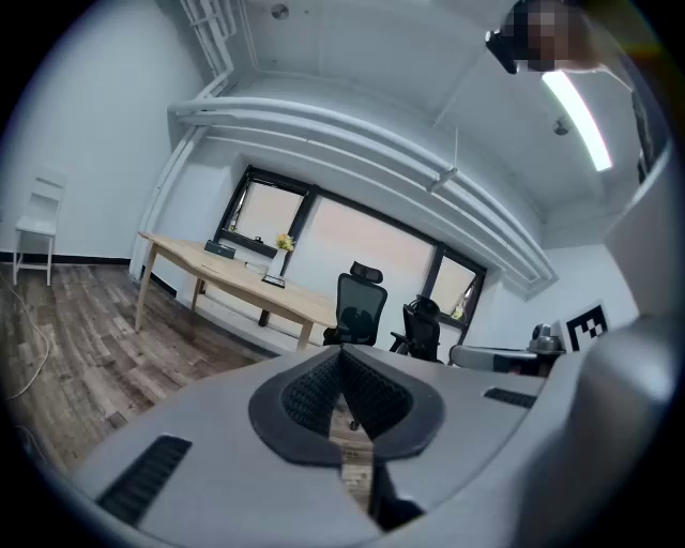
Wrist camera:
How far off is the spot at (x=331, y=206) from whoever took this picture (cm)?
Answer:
Approximately 178 centimetres.
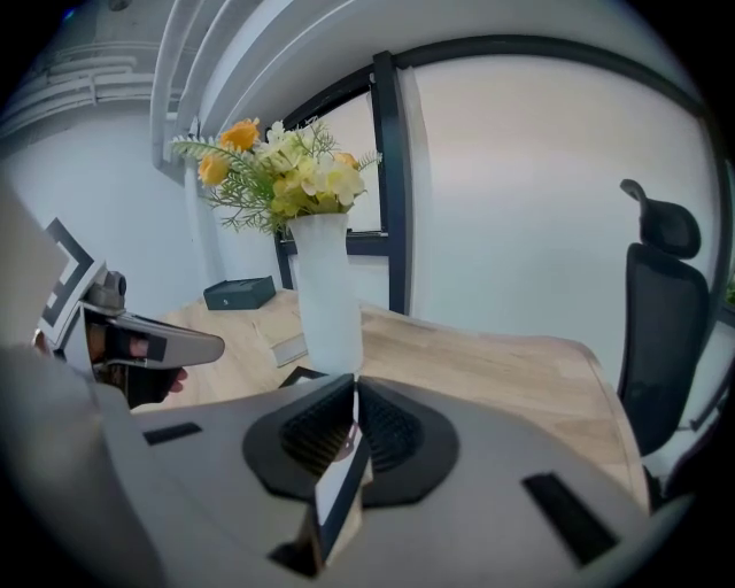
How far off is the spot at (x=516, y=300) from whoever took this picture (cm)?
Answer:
Approximately 53 centimetres.
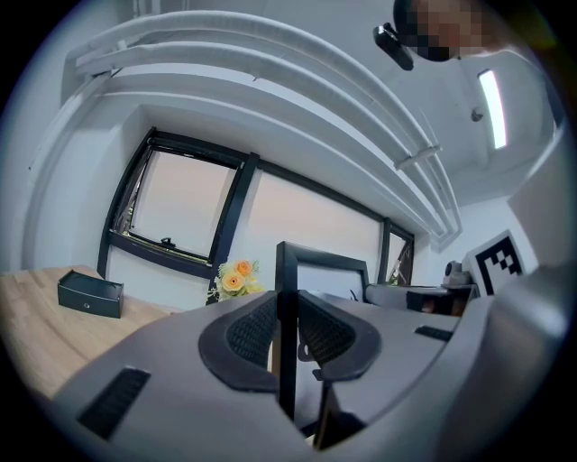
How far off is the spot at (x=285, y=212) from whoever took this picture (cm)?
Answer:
Approximately 107 centimetres.
